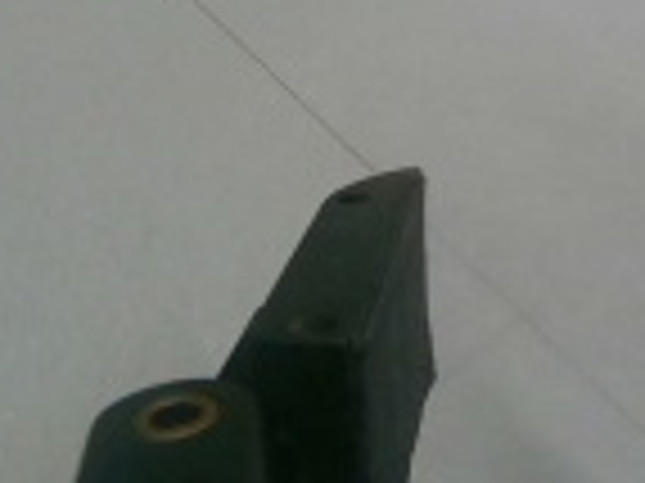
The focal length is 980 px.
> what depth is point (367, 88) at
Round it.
0.20 metres
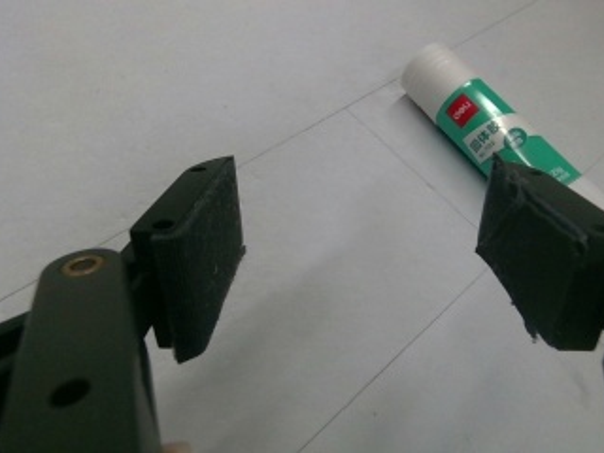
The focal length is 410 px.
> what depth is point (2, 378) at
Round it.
0.07 metres
